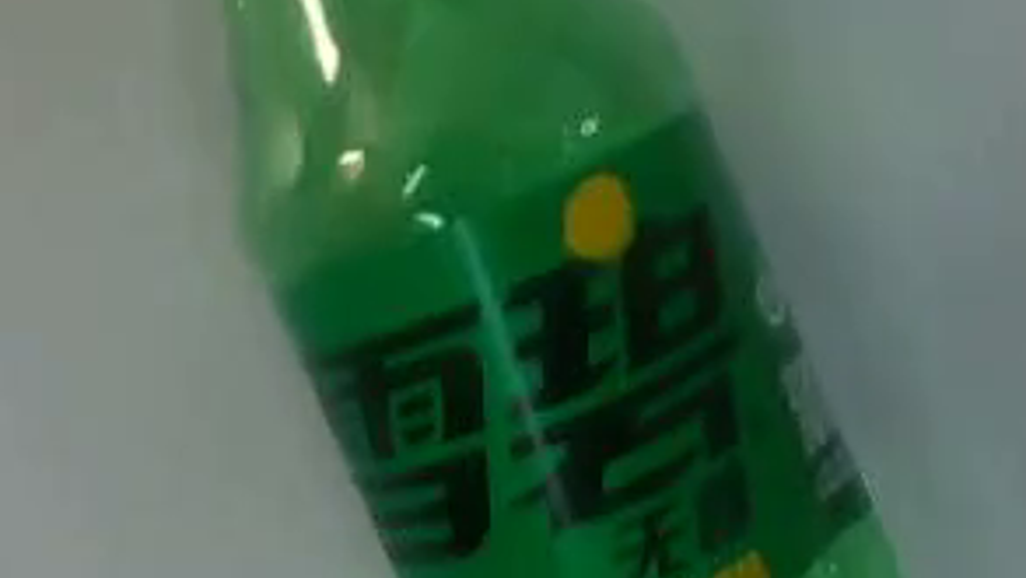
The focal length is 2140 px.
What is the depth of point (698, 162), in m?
0.265
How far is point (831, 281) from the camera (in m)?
0.314
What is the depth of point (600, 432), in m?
0.253
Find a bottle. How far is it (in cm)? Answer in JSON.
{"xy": [495, 225], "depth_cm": 24.9}
